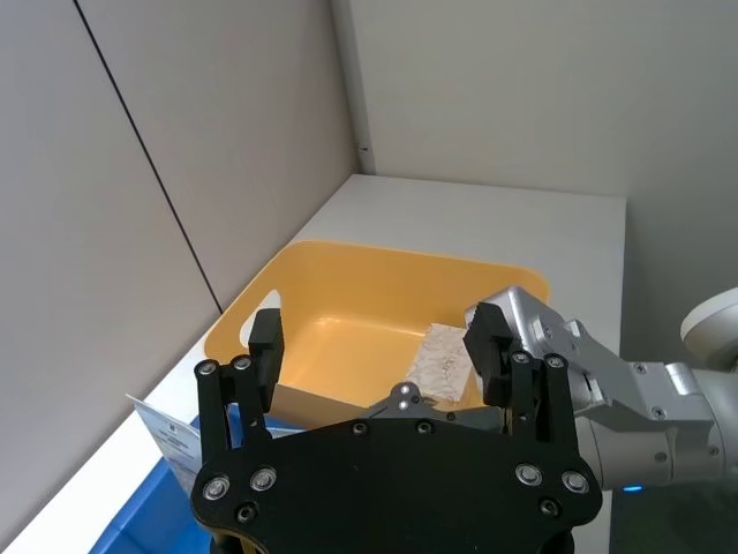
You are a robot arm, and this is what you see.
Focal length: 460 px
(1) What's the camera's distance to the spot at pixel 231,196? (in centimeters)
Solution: 64.9
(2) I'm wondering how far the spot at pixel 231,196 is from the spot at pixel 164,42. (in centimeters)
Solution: 21.1
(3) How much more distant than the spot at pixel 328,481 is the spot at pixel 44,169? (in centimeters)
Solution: 29.0
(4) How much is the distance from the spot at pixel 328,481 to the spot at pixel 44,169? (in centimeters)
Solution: 42.7
